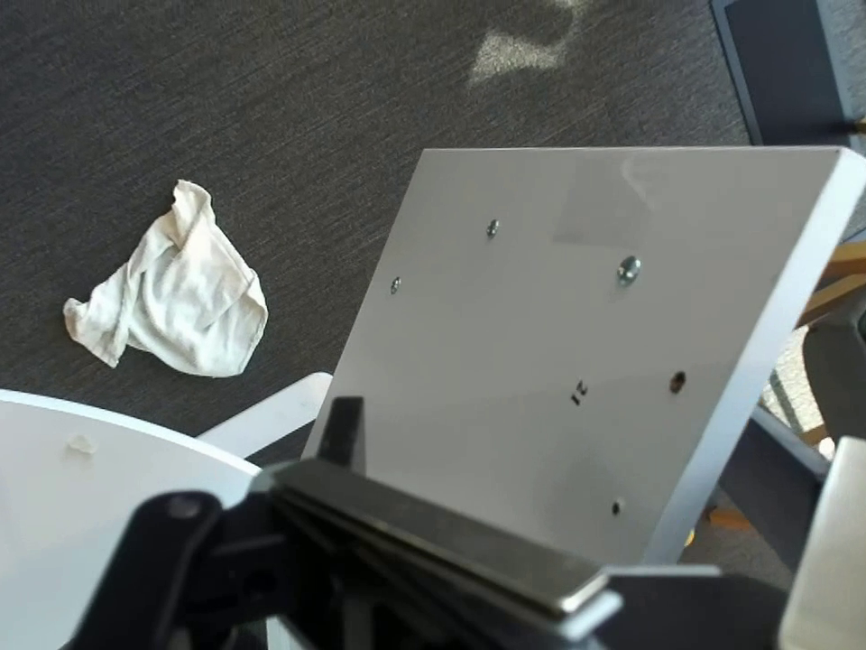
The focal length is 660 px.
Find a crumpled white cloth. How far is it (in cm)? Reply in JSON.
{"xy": [178, 288], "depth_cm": 114.4}
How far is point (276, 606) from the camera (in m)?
0.116
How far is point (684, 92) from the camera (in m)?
1.310
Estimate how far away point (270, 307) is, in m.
1.233
